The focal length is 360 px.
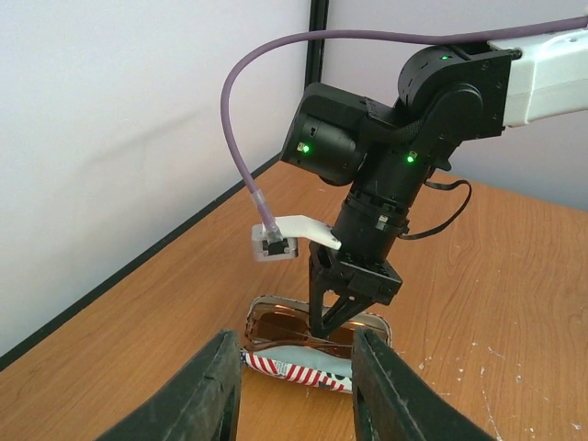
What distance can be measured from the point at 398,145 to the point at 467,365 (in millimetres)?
278

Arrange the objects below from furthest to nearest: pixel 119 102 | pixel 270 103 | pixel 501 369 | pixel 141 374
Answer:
pixel 270 103, pixel 119 102, pixel 501 369, pixel 141 374

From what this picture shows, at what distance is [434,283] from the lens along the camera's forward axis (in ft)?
1.661

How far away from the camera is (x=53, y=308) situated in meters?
0.445

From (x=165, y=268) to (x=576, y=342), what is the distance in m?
0.536

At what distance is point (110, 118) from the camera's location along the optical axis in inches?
16.92

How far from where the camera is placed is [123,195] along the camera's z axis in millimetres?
486

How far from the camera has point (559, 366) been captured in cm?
40.8

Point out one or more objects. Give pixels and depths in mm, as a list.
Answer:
- case (294, 370): 339 mm
- sunglasses (286, 325): 358 mm

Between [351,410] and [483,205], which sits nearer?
[351,410]

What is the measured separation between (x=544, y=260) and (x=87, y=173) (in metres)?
0.664

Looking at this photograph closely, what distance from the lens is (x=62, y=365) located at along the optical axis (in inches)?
14.91

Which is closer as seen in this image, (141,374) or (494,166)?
(141,374)

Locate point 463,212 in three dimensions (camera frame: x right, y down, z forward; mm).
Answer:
(316, -16, 655)

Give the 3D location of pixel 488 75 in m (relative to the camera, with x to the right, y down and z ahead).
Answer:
(0.134, -0.099, 0.242)

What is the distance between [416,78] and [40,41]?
0.345 metres

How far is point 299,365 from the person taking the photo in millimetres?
341

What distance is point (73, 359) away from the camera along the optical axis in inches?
15.12
